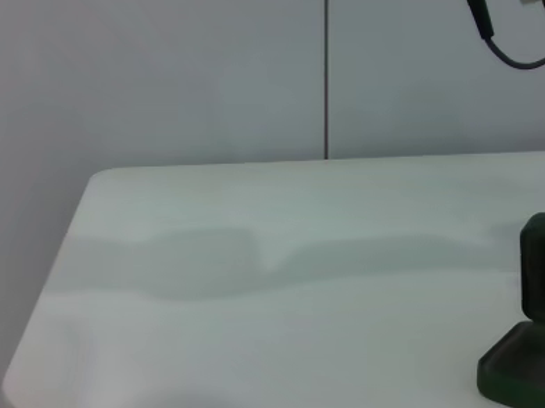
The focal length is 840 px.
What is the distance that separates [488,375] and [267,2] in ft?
1.397

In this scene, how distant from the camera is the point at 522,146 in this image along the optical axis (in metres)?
0.830

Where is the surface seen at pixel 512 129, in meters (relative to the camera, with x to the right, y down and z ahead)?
(0.236, -0.073, 0.822)

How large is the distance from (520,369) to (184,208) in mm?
314

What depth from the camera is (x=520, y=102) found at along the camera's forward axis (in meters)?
0.811

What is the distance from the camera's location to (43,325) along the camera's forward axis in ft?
1.599

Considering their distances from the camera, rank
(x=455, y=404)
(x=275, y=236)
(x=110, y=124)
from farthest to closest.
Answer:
(x=110, y=124) → (x=275, y=236) → (x=455, y=404)

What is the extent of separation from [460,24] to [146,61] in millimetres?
286

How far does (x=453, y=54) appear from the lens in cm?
78.3

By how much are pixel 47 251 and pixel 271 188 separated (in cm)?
23.5

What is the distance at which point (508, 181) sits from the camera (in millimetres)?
734

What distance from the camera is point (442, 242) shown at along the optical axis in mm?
603

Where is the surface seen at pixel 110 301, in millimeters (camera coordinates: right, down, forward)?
(-98, 59, 514)

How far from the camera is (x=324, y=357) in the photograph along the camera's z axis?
45.4 centimetres

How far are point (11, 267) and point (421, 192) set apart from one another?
387 millimetres

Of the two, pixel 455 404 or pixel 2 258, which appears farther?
pixel 2 258

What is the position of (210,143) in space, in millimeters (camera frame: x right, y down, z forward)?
(-57, -56, 783)

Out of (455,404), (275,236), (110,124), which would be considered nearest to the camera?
(455,404)

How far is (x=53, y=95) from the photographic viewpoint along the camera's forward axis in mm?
748

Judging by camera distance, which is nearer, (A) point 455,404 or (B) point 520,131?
(A) point 455,404

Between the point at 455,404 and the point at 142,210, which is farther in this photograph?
the point at 142,210

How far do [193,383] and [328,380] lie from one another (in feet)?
0.227

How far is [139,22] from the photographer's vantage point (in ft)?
2.413
